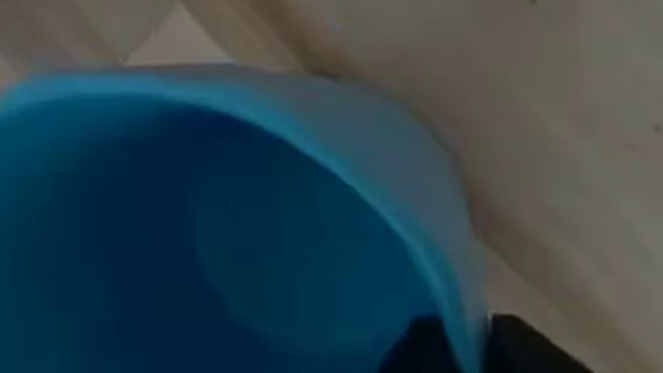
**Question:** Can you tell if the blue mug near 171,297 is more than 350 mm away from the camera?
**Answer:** no

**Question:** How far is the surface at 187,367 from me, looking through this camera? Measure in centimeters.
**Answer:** approx. 15.5 cm

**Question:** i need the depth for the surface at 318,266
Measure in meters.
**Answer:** approx. 0.167 m

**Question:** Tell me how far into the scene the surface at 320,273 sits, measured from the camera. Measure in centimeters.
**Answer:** approx. 16.7 cm

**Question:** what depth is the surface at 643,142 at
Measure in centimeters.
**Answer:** approx. 16.4 cm

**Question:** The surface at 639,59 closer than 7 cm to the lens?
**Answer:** no

